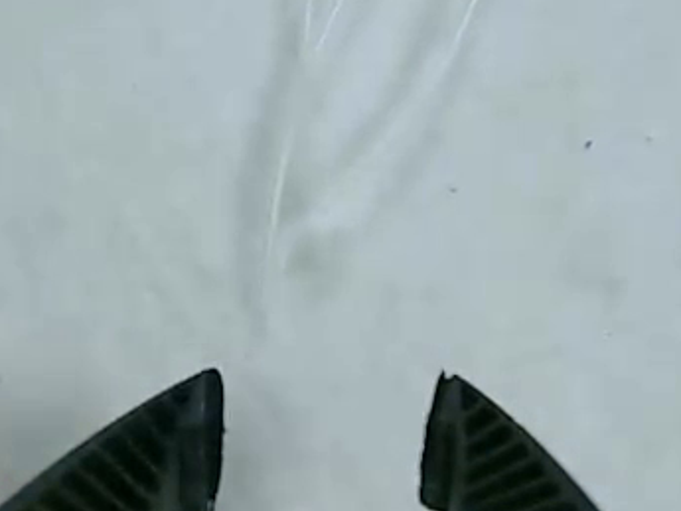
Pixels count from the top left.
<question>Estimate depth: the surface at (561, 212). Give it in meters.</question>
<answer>It's roughly 0.194 meters from the lens.</answer>
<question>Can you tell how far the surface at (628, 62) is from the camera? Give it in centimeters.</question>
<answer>Somewhere near 20.6 centimeters.</answer>
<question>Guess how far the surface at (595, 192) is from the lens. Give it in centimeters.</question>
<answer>Roughly 19.6 centimeters from the viewpoint.</answer>
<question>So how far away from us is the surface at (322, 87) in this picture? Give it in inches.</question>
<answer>The depth is 8.1 inches.</answer>
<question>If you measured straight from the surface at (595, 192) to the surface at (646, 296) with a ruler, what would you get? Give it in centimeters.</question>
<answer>Around 2.5 centimeters.</answer>
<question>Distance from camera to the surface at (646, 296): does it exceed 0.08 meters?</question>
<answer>yes</answer>
